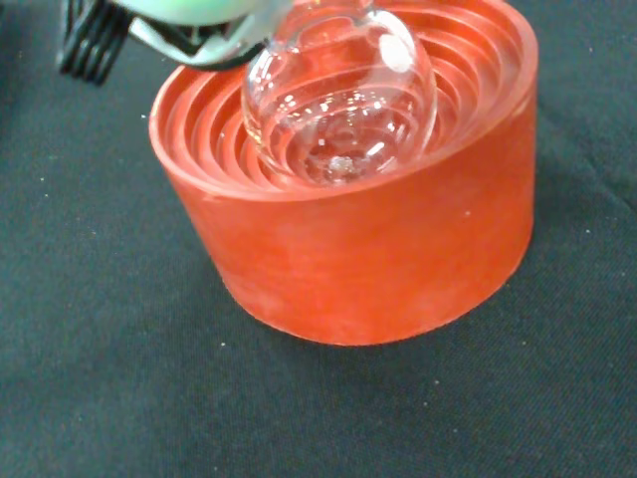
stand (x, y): (357,239)
